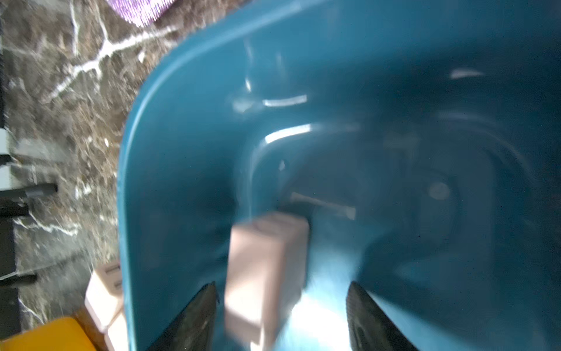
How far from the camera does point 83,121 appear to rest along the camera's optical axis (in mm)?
229

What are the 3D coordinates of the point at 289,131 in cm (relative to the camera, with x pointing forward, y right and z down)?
(10.9, 0.7, -2.4)

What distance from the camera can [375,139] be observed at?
9.4 cm

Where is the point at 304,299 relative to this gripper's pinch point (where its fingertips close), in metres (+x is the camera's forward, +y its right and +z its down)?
(0.022, 0.016, 0.016)

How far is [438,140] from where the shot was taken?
0.274 feet

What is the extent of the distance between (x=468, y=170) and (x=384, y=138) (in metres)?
0.03

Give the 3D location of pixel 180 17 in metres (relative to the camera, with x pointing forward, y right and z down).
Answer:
(0.147, -0.073, -0.112)

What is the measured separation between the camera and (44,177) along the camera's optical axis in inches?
11.73

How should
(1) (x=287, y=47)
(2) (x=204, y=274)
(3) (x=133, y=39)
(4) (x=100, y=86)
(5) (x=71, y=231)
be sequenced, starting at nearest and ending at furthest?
(1) (x=287, y=47), (2) (x=204, y=274), (3) (x=133, y=39), (4) (x=100, y=86), (5) (x=71, y=231)

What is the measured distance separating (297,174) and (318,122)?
0.03 meters

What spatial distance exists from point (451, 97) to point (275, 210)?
0.09 meters

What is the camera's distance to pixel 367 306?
7.6cm

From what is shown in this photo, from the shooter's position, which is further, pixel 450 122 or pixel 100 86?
pixel 100 86

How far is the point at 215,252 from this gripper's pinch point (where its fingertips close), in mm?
41

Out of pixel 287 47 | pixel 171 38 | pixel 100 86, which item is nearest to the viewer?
pixel 287 47

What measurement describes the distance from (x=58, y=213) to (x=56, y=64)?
19.0cm

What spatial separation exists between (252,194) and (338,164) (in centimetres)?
5.5

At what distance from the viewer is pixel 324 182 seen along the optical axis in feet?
0.35

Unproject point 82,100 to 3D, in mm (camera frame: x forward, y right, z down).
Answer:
(225, -224, -84)

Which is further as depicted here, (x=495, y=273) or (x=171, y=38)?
(x=171, y=38)

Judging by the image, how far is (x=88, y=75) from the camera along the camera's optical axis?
215mm

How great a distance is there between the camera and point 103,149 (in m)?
0.21

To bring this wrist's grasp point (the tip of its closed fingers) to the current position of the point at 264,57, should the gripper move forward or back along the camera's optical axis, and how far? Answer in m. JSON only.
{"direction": "back", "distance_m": 0.035}

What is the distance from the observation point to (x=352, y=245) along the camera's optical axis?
10.1cm

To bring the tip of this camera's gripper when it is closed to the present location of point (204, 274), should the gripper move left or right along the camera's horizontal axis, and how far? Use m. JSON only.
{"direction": "left", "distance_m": 0.040}

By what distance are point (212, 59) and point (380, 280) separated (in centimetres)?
11.3

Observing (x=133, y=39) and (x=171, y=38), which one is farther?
(x=133, y=39)
